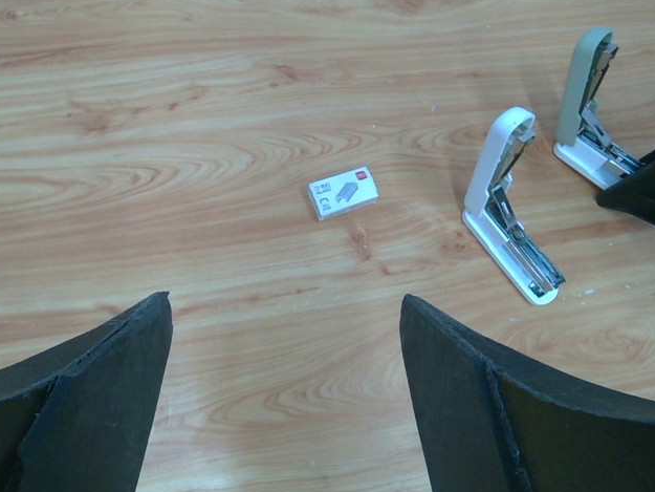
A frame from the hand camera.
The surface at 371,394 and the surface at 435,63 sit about 32.8 cm from each other.
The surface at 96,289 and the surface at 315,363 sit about 18.5 cm from each other.
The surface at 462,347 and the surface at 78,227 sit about 35.1 cm from each other.
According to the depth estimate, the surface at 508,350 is 10.3 cm from the camera.
